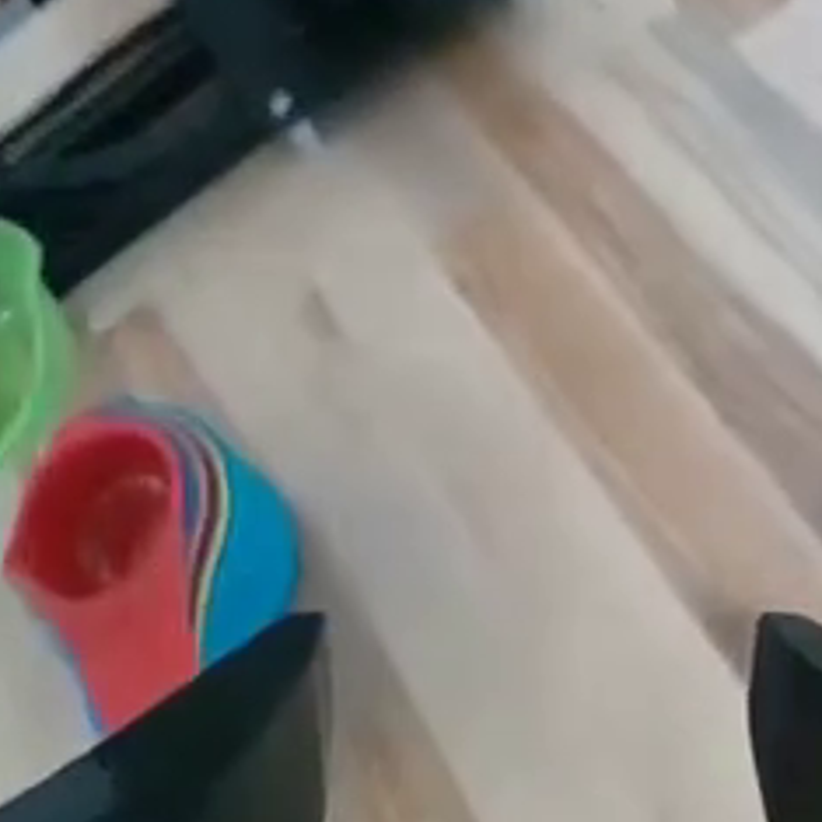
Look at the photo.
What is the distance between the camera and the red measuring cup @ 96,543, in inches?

approx. 14.8 in

